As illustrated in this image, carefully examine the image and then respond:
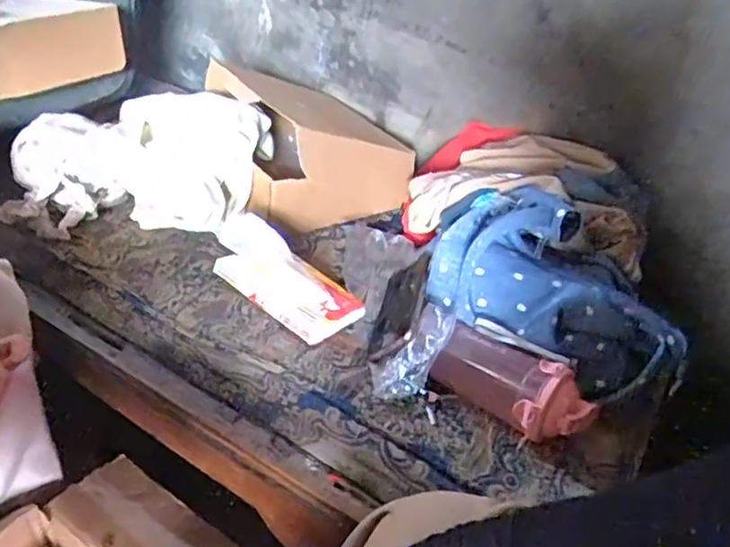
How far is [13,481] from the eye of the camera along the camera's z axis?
0.768m

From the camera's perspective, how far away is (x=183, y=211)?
0.837m

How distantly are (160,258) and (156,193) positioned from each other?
0.309 ft

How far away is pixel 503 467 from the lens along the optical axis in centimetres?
63.7

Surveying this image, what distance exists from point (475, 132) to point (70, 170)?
60.8cm

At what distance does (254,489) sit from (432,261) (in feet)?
1.120

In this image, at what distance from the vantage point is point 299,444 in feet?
2.215

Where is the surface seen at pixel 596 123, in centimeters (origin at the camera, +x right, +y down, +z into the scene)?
(34.2, -22.3, 92.1)

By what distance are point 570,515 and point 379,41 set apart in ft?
2.527

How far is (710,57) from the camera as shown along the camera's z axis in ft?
2.596

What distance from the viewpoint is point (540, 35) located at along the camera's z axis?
2.566 ft

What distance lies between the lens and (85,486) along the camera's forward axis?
2.602 ft

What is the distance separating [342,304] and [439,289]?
0.121 m

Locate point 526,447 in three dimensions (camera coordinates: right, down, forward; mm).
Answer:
(170, 184, 663)

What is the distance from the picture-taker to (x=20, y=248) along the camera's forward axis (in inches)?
32.75

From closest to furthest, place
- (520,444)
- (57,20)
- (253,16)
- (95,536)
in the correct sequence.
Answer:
1. (520,444)
2. (95,536)
3. (57,20)
4. (253,16)

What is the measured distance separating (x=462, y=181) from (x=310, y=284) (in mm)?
248

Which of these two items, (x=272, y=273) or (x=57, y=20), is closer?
(x=272, y=273)

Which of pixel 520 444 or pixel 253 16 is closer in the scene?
pixel 520 444

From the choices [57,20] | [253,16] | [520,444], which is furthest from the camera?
[253,16]

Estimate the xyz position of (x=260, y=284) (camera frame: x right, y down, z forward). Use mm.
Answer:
(-130, 13, 760)

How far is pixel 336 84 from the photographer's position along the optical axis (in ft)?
3.504

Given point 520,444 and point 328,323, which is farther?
point 328,323
